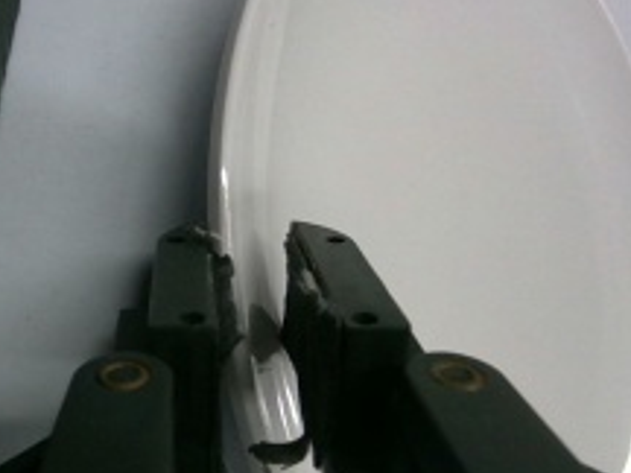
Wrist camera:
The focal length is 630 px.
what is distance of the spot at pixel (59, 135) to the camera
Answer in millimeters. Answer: It's about 95 mm away.
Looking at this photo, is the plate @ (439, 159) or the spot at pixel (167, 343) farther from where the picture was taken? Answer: It would be the plate @ (439, 159).
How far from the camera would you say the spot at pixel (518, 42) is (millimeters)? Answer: The camera is 206 mm from the spot at pixel (518, 42).
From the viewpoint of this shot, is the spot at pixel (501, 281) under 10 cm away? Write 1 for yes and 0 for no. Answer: 0
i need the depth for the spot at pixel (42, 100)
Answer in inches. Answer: It's 3.7 in away.
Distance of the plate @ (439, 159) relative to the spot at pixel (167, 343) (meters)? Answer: ~0.117 m
